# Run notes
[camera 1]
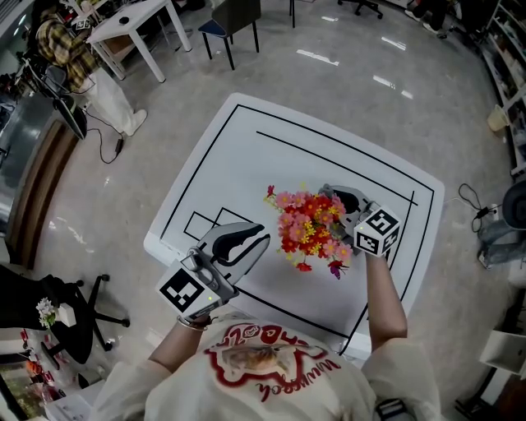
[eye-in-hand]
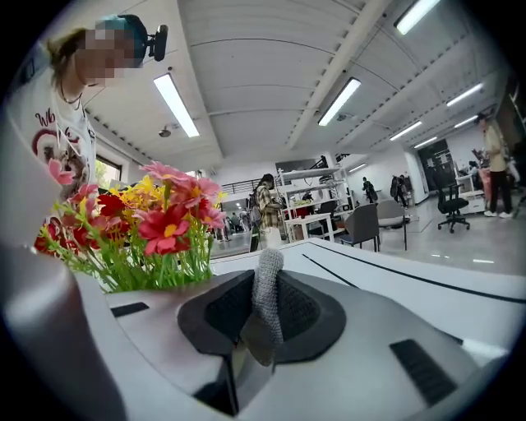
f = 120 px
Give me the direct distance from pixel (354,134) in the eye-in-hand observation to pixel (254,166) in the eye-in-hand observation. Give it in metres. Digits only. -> 3.86
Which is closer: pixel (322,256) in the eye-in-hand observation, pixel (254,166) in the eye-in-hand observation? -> pixel (322,256) in the eye-in-hand observation
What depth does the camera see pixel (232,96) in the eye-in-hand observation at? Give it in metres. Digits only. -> 1.62
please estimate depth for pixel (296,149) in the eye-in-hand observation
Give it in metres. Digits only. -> 3.82
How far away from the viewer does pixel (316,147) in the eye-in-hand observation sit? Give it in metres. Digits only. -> 3.77
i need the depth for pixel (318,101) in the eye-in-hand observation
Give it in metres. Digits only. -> 1.76
